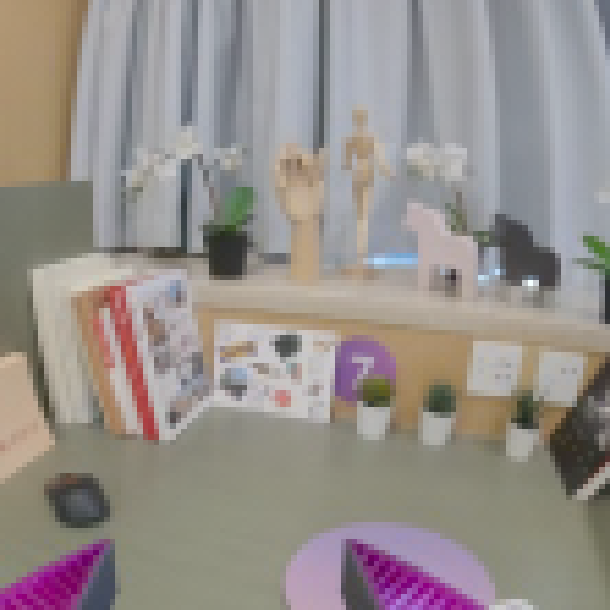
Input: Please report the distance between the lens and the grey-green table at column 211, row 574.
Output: ~437 millimetres.
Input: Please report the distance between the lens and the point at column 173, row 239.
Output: ~1054 millimetres.
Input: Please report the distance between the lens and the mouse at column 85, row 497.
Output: ~490 millimetres.
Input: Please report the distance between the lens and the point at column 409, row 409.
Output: ~787 millimetres.
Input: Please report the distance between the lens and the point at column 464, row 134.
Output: ~1037 millimetres.
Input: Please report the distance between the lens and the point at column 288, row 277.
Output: ~891 millimetres.
